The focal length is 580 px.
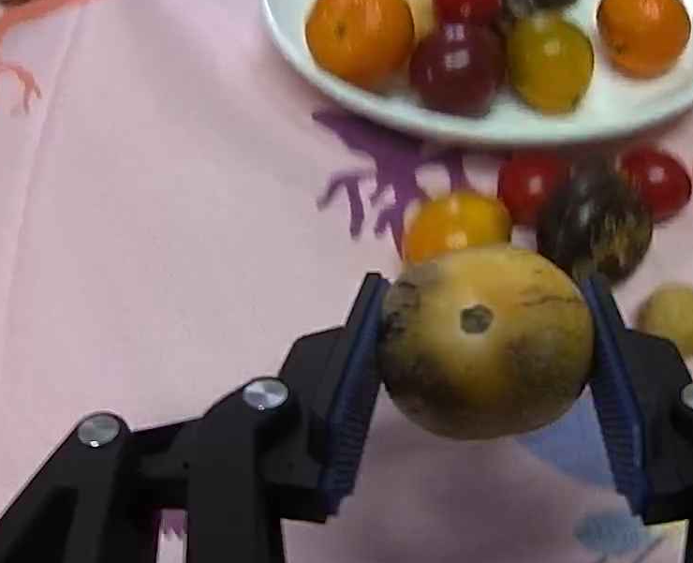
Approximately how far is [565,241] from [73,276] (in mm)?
201

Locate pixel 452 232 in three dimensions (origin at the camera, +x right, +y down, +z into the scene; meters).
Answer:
(0.035, -0.016, 0.187)

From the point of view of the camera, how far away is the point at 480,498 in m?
0.179

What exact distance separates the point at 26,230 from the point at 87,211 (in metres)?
0.036

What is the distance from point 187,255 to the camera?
9.17 inches

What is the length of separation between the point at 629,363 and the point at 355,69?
0.166 m

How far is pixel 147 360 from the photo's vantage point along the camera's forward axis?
0.708 feet

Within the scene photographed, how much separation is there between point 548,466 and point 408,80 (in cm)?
15.9

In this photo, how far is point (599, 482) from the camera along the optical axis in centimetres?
17.4

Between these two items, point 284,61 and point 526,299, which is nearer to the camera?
point 526,299

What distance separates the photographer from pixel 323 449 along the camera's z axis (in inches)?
3.32

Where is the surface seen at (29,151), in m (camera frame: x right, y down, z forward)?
(-0.172, -0.056, 0.268)

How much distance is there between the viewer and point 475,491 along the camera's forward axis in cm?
18.1

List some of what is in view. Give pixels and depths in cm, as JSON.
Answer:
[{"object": "yellow-brown fruit", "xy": [486, 340], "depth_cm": 9.6}, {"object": "bench", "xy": [107, 201], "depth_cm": 24.9}]

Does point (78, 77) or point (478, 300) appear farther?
point (78, 77)

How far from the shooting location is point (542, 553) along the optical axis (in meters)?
0.167

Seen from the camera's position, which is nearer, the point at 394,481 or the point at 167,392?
the point at 394,481

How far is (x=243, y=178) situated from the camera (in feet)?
0.804
